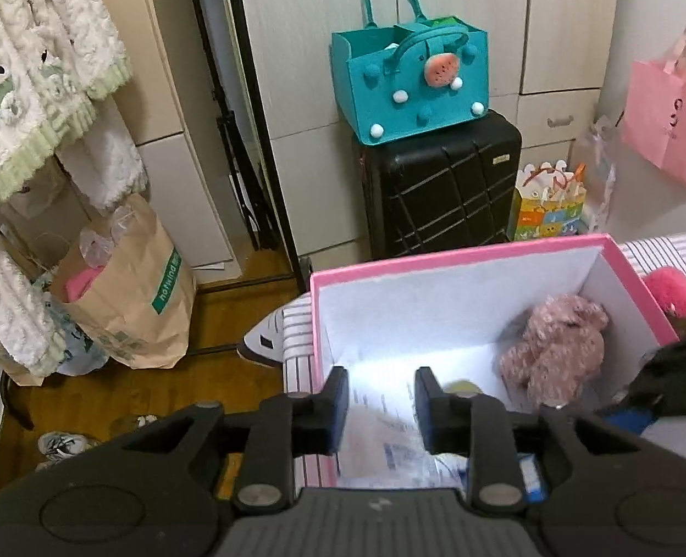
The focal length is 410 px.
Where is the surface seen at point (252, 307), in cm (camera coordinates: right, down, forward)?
(-27.5, 8.6, 121.8)

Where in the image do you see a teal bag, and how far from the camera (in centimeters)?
(410, 83), 69.2 centimeters

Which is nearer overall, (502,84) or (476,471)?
(476,471)

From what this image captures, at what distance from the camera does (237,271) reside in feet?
4.201

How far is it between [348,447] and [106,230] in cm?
84.8

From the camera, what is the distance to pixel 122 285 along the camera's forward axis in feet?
2.524

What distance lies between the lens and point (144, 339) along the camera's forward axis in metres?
0.839

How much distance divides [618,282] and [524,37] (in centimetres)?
90.9

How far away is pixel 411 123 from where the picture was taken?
75.9 centimetres

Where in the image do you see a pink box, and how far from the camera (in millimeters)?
(462,254), 237 millimeters

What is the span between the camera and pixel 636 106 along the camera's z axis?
80.5 centimetres

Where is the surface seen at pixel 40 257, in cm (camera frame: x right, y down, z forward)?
(-89.4, -6.1, 96.4)

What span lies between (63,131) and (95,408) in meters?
0.837

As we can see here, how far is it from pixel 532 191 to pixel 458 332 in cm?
99.7

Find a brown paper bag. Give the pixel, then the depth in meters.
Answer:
[126, 303], 0.781 meters

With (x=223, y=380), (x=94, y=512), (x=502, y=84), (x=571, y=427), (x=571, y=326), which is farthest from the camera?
(x=223, y=380)

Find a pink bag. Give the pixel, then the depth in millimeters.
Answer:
(671,127), 720 millimeters

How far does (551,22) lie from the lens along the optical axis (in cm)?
81.3

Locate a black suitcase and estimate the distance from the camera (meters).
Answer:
[438, 184], 0.814 meters

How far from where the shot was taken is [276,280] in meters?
1.232

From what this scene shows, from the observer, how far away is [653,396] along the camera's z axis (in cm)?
12.6

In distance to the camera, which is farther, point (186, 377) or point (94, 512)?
point (186, 377)

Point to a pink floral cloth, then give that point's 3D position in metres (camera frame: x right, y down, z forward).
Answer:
(555, 347), at (0.130, 0.043, 0.225)
